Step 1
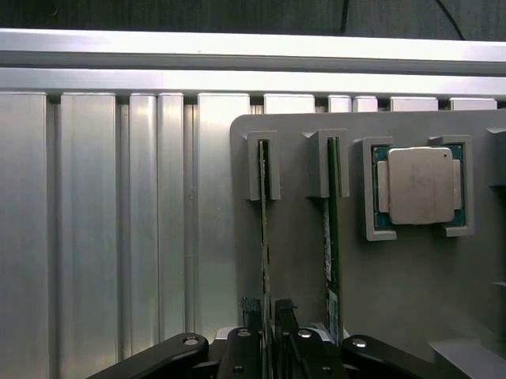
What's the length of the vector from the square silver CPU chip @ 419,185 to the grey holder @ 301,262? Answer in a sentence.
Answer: The square silver CPU chip @ 419,185 and the grey holder @ 301,262 are 3.1 inches apart.
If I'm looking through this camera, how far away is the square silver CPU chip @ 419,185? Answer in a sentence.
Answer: The distance between the lens and the square silver CPU chip @ 419,185 is 6.8 inches.
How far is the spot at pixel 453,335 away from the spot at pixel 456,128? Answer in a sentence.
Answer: From the spot at pixel 453,335 to the spot at pixel 456,128 it is 5.0 inches.
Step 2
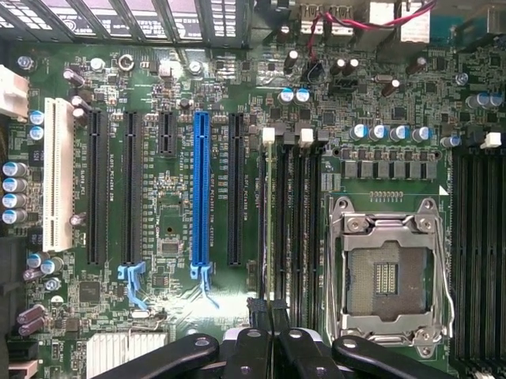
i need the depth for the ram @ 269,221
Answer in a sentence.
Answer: From the look of it, the ram @ 269,221 is 7.4 inches from the camera.
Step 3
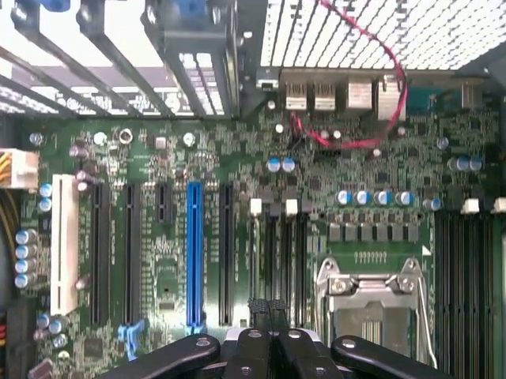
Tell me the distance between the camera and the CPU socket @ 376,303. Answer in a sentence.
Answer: Seen from the camera, the CPU socket @ 376,303 lies at a depth of 8.1 inches.
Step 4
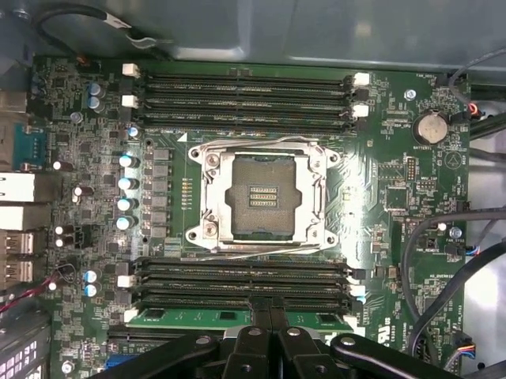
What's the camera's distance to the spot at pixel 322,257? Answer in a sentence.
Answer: The spot at pixel 322,257 is at a depth of 8.5 inches.
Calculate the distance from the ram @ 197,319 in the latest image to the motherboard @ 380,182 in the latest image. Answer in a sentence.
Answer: Going straight from the ram @ 197,319 in the latest image to the motherboard @ 380,182 in the latest image covers 6.0 inches.
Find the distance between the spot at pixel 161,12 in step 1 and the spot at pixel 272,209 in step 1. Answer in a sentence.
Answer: The Euclidean distance from the spot at pixel 161,12 in step 1 to the spot at pixel 272,209 in step 1 measures 42.2 inches.
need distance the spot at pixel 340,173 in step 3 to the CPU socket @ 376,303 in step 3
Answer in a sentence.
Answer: Measured in 3D, the distance from the spot at pixel 340,173 in step 3 to the CPU socket @ 376,303 in step 3 is 3.5 inches.
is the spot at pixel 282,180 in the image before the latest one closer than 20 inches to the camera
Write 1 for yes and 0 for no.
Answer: 1
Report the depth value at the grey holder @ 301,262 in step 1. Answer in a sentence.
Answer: From the lens, the grey holder @ 301,262 in step 1 is about 7.1 inches away.
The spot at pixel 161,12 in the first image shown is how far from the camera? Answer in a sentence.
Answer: Along the camera's viewing axis, the spot at pixel 161,12 in the first image shown is 39.8 inches out.
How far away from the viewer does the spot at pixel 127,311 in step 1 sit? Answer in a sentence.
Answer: Relative to the camera, the spot at pixel 127,311 in step 1 sits at a depth of 7.2 inches.
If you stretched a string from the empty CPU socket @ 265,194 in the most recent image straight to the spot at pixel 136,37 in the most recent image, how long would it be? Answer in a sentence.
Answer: The real-world distance between the empty CPU socket @ 265,194 in the most recent image and the spot at pixel 136,37 in the most recent image is approximately 5.0 inches.
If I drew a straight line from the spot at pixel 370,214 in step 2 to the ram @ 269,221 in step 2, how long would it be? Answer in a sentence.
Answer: The real-world distance between the spot at pixel 370,214 in step 2 and the ram @ 269,221 in step 2 is approximately 2.5 inches.
